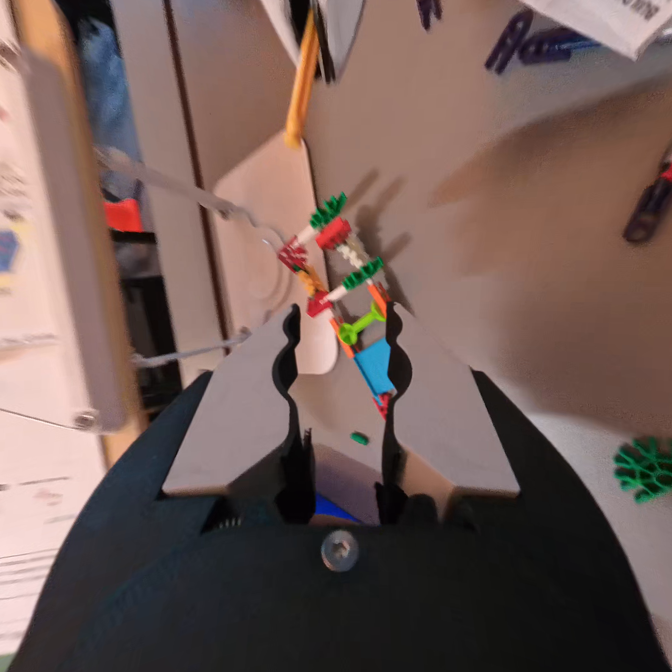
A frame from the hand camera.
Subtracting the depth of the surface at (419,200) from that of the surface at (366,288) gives 41mm.
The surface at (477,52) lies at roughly 173mm from the camera.
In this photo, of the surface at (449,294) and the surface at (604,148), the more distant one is the surface at (449,294).
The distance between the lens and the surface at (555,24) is 148mm.
